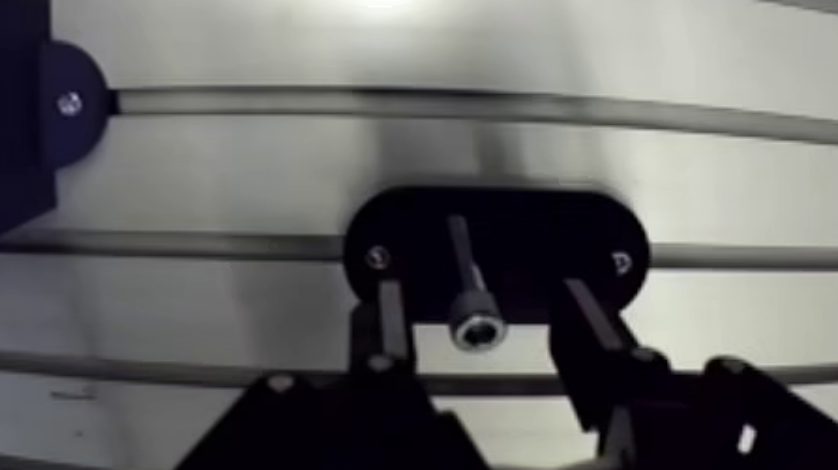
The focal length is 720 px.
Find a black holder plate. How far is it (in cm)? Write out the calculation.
Position in the image: (550, 235)
Edges: (343, 252), (649, 258)
Span in pixels = √((649 − 343)² + (258 − 252)²) = 306 px
Actual span ≈ 10.3 cm
Distance from the camera = focal length × actual span ÷ span in pixels = 720 × 10.3 ÷ 306 = 24.2 cm
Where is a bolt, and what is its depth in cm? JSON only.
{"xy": [70, 102], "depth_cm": 22.3}
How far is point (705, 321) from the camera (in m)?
0.247
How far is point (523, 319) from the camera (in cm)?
22.9
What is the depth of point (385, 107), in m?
0.237
